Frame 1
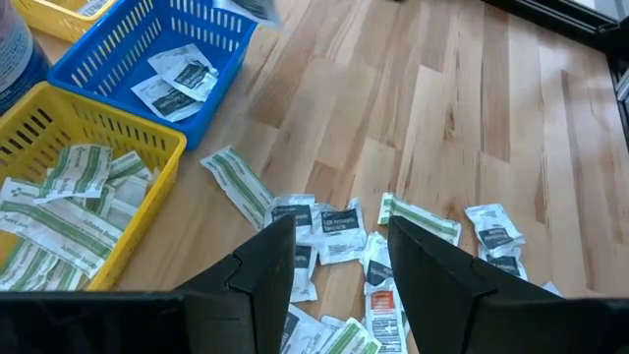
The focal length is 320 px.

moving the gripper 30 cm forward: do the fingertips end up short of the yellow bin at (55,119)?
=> No
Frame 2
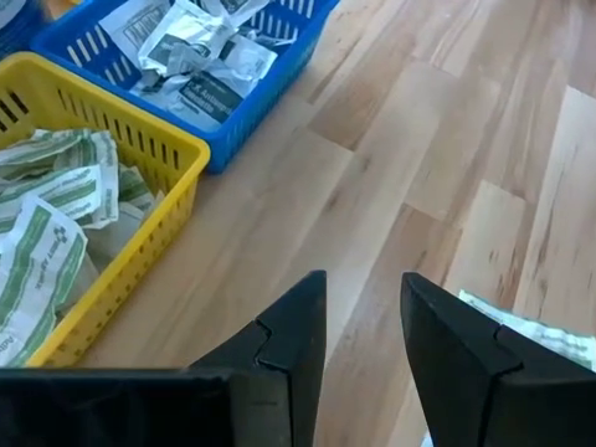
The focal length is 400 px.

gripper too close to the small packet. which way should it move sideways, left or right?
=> right
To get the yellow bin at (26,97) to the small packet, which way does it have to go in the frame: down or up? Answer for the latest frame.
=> up
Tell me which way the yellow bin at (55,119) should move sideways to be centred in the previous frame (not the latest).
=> right
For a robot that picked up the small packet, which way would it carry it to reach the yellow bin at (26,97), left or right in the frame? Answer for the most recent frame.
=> left
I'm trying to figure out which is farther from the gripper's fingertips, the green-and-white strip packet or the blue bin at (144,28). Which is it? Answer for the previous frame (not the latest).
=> blue bin
